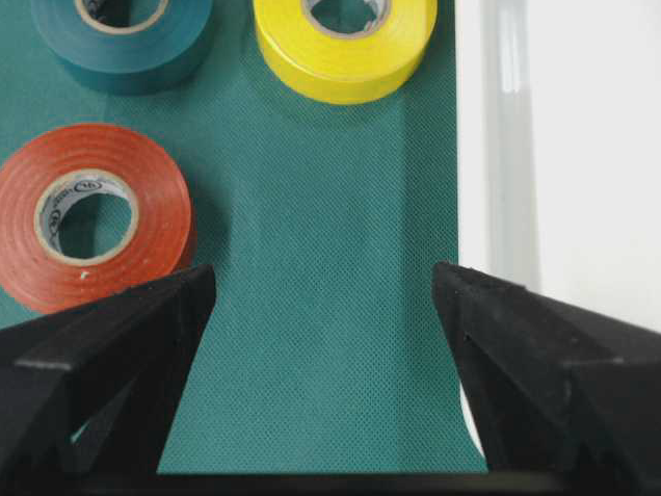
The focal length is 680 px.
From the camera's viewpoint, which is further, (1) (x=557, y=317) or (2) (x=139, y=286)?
(2) (x=139, y=286)

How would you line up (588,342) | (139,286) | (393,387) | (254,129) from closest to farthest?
(588,342), (139,286), (393,387), (254,129)

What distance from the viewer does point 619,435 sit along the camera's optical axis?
0.253ft

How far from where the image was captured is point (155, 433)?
0.399 feet

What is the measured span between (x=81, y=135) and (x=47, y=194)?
1.00 inches

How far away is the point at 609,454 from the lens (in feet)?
0.25

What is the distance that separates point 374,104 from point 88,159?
0.12 m

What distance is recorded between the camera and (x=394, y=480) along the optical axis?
0.08 metres

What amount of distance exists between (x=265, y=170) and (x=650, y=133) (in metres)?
0.16

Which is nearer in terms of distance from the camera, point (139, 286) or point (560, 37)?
point (139, 286)

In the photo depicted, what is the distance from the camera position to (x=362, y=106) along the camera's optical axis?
280mm

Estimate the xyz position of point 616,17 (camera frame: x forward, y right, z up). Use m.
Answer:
(0.296, 0.125, 0.101)

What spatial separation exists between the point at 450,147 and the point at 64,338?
0.21 metres

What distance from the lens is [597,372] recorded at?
0.08 meters

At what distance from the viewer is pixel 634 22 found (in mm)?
296

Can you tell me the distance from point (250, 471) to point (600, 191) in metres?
0.17

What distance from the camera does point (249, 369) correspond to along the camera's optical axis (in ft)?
0.81

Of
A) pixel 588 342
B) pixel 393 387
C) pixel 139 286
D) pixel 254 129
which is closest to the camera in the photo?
pixel 588 342

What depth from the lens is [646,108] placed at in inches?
11.14

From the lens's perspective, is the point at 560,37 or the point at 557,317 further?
the point at 560,37

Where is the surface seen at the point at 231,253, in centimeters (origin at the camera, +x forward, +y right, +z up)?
(26.0, -3.8, -0.2)

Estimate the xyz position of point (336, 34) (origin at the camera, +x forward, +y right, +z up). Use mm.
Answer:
(267, 2, 84)
